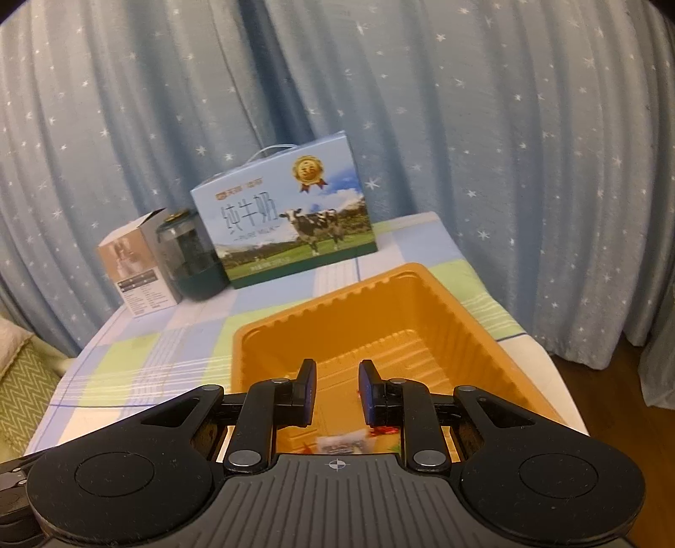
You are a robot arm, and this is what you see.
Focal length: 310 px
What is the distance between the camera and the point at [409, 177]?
about 0.654 metres
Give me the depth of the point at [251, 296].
about 0.538 metres
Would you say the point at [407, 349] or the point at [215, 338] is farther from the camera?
the point at [215, 338]
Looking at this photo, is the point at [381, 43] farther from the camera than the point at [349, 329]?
yes
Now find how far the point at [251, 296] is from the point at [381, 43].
about 0.576 metres
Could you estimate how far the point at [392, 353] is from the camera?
about 0.333 metres
